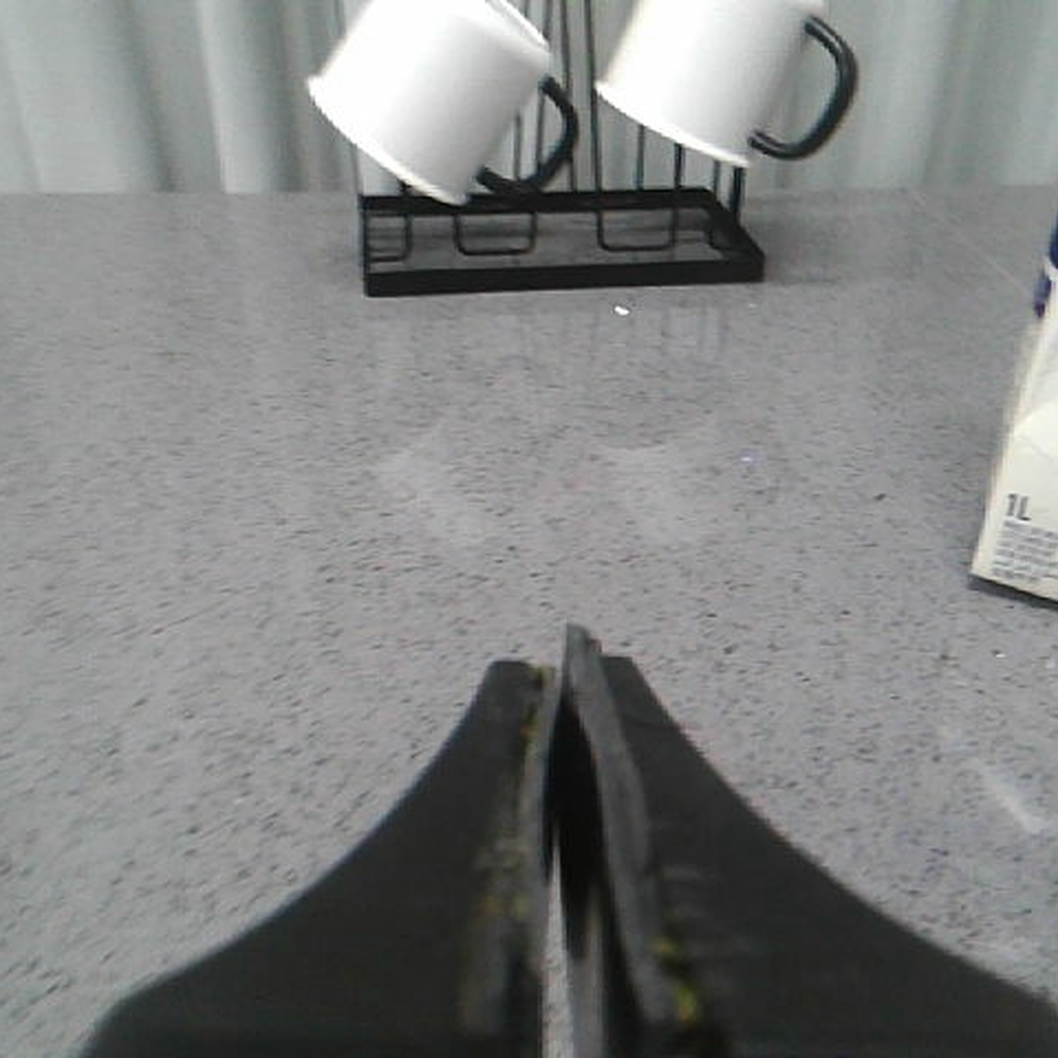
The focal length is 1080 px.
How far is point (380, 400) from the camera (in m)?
0.489
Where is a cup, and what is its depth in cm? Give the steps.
Pixel: (699, 71)
Endpoints: (598, 83), (856, 83)
Span in pixels = 856 - 598 = 258 px
Actual span ≈ 12.8 cm
Distance from the camera = focal length · actual span / span in pixels = 1080 · 12.8 / 258 = 53.6 cm
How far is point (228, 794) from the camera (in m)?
0.296
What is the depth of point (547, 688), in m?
0.111
